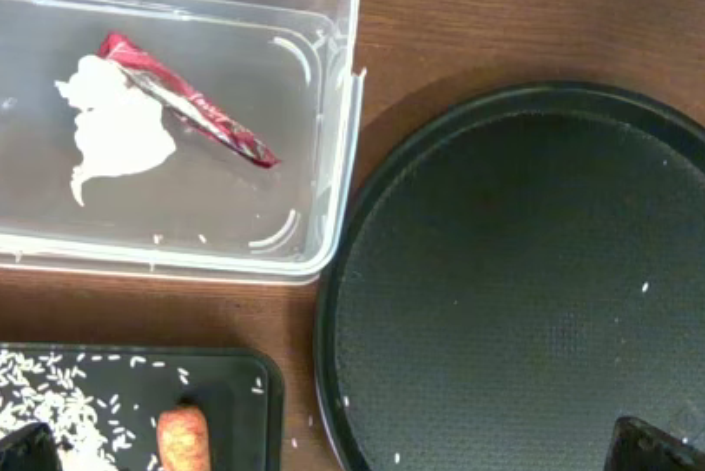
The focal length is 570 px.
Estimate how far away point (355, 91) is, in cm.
30.3
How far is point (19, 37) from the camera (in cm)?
37.4
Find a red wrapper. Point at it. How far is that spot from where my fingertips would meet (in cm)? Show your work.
Where the fingertips would meet: at (332, 450), depth ≈ 9.5 cm
Red wrapper: at (153, 77), depth ≈ 35.3 cm
Ahead = object depth - fingertip depth = 35.3 - 9.5 = 25.8 cm
Right of the fingertips ≈ -11.5 cm
Down from the fingertips ≈ -14.3 cm
Total distance = sqrt(ahead^2 + right^2 + down^2) = sqrt(25.8^2 + (-11.5)^2 + (-14.3)^2) = 31.7 cm
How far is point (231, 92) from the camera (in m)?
0.389
